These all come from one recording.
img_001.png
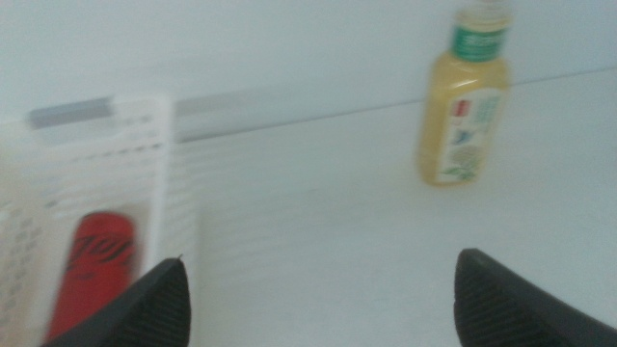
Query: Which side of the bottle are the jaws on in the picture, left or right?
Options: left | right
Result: left
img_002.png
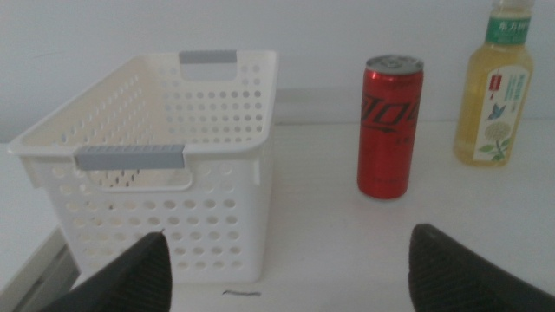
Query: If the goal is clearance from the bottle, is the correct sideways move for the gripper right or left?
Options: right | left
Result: left
